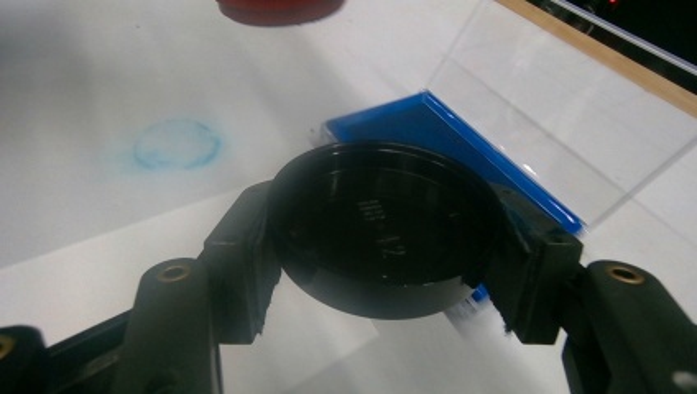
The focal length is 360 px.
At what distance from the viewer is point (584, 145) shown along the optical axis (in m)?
0.262

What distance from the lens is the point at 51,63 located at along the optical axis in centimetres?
24.9

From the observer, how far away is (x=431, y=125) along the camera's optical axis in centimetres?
22.9

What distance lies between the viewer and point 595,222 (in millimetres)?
213

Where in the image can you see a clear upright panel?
(567, 115)

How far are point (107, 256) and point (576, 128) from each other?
31.7cm

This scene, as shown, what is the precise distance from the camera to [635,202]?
22.9 centimetres

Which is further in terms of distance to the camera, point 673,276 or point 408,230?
point 673,276

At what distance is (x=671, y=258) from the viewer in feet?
0.664

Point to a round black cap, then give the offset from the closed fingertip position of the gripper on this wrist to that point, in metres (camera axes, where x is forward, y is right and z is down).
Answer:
(382, 235), offset (-0.030, -0.001, 0.002)

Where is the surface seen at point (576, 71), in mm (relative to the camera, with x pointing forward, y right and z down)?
(336, 216, -119)

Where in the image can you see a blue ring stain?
(176, 143)

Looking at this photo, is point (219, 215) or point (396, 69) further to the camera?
point (396, 69)

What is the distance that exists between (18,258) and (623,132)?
391 mm

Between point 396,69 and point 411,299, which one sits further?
point 396,69

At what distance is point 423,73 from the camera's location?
0.980 ft

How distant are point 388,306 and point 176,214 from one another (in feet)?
0.493

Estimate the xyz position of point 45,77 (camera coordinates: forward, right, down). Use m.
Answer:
(0.238, -0.203, -0.080)

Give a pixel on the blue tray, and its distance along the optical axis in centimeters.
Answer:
(459, 148), 21.8 centimeters

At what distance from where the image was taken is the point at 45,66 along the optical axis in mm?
246

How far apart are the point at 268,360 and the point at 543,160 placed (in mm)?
216
